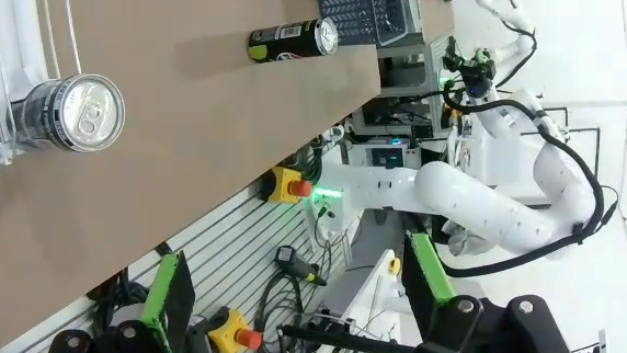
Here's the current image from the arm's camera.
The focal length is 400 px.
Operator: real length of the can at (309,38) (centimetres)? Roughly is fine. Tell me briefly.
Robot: The physical length of the can at (309,38) comes to roughly 15 cm.
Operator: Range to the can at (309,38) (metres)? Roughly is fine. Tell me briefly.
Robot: Seen from the camera, the can at (309,38) lies at a depth of 0.57 m.
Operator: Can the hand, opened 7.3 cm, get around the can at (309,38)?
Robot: yes
